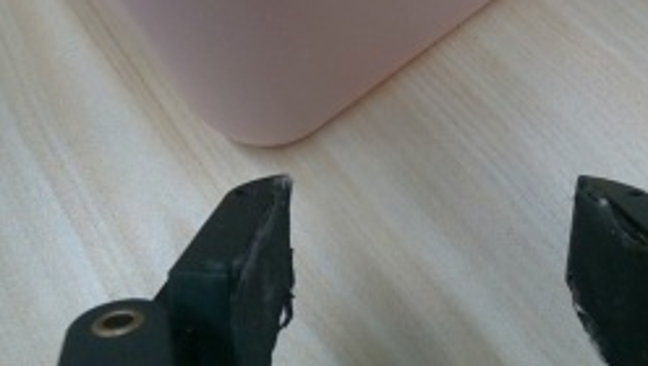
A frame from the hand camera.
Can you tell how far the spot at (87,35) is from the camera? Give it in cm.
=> about 17.8 centimetres
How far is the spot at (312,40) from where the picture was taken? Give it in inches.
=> about 4.8 inches
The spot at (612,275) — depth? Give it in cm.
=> about 8.1 centimetres
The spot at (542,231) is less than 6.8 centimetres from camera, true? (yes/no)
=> no
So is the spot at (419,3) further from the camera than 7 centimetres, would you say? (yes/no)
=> yes
